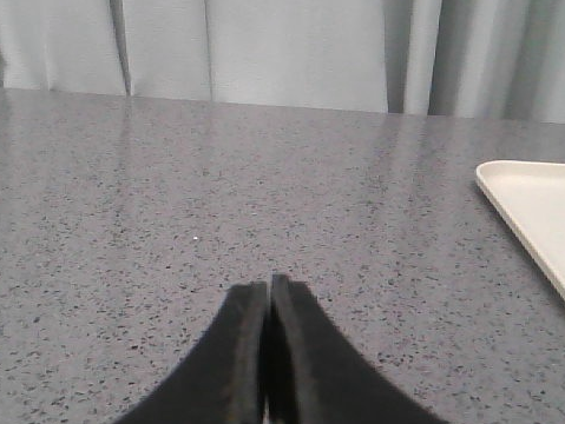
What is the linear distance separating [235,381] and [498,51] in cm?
61.7

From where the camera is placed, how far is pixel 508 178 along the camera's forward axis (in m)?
0.443

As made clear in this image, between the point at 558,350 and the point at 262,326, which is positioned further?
the point at 558,350

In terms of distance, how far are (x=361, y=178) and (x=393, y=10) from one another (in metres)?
0.248

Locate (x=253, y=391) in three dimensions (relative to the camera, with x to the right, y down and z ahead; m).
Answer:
(-0.004, 0.027, 0.087)

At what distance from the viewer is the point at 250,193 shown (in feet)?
1.309

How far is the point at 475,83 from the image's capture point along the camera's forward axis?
24.41 inches

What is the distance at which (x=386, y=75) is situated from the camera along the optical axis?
2.036 feet

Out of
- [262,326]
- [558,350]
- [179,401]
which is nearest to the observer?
[179,401]

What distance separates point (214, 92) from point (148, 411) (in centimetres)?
57.4

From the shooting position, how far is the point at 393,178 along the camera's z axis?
1.450ft

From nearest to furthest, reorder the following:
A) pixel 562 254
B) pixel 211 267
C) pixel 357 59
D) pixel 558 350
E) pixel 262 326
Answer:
pixel 262 326
pixel 558 350
pixel 211 267
pixel 562 254
pixel 357 59

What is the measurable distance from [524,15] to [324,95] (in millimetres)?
229

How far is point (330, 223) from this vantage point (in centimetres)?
36.4

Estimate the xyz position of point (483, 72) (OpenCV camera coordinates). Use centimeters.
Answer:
(21.2, -14.8, 61.4)

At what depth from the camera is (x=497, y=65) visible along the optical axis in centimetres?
62.5

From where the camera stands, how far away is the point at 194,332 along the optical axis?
0.840 ft

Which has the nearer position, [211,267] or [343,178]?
[211,267]

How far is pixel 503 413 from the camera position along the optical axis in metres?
0.224

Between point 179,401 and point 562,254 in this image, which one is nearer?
point 179,401

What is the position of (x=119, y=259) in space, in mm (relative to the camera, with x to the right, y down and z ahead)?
(-87, 25, 308)

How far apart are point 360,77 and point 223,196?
10.88 inches

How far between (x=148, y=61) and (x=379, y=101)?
0.248 m
